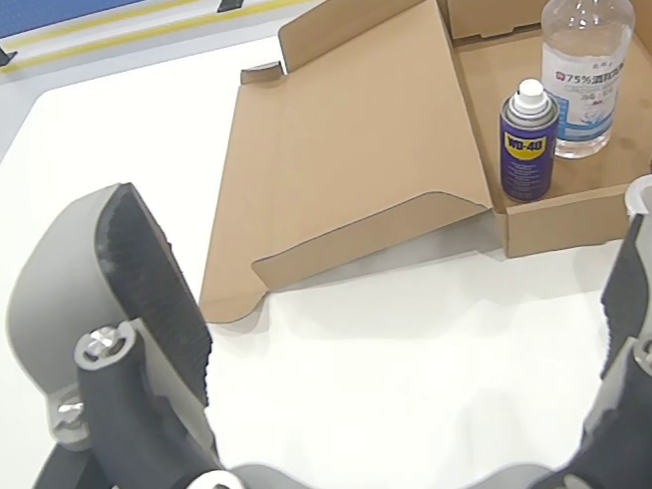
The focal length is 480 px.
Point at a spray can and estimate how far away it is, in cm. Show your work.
Pixel: (527, 121)
Opposite edges: (500, 139), (554, 139)
Apparent span = 554 - 500 = 54 px
True span ~ 4.0 cm
Distance = focal length * true span / apparent span = 480 * 4.0 / 54 = 35.6 cm
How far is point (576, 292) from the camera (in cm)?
36.5
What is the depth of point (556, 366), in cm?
33.5
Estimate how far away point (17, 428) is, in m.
0.39
